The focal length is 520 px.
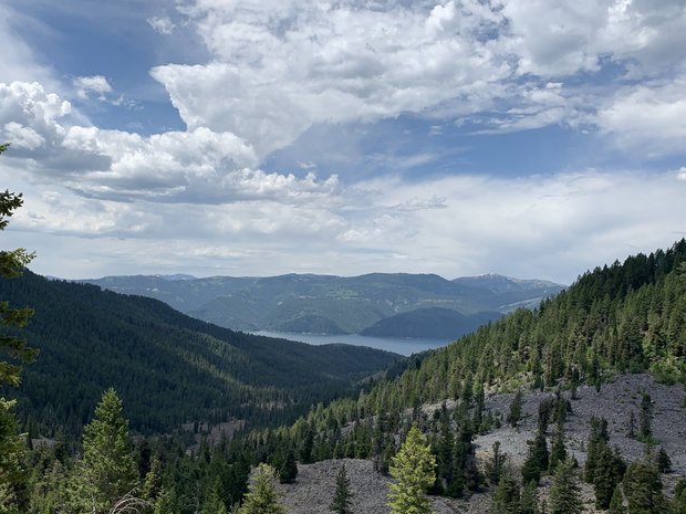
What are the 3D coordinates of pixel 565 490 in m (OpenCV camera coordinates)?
(32.43, 34.22, 77.29)

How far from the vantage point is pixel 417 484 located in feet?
157

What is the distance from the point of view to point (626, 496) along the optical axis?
78.0 metres

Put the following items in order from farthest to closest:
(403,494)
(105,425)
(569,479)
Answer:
(569,479), (403,494), (105,425)

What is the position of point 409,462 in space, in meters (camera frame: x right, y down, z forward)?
(6.20, 19.34, 48.78)

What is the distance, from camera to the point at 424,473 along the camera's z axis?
48.8 m

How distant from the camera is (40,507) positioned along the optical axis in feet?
236

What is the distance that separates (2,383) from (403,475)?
136 feet

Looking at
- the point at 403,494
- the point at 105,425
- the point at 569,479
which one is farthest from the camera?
the point at 569,479

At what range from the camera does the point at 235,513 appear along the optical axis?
250 feet

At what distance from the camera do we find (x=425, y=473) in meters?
49.0

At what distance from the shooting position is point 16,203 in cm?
1335

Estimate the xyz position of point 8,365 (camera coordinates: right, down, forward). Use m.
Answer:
(-8.15, 2.64, 12.18)

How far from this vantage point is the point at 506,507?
258 ft

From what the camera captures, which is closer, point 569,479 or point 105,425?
point 105,425

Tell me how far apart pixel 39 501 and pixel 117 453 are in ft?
205

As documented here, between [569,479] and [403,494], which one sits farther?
[569,479]

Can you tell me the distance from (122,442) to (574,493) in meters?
72.1

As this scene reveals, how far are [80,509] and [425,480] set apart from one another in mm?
30499

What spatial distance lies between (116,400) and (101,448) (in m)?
2.98

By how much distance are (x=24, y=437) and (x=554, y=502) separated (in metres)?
82.5

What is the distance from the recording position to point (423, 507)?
156 feet
